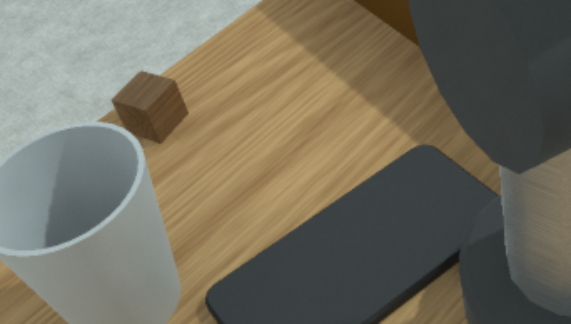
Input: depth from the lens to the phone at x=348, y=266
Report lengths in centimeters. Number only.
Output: 44.9
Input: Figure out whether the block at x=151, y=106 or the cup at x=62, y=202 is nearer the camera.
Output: cup
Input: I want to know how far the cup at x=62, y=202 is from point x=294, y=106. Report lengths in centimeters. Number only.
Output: 16.9
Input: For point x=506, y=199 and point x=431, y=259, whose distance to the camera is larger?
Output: point x=431, y=259
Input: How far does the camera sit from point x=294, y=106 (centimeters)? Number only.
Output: 55.8
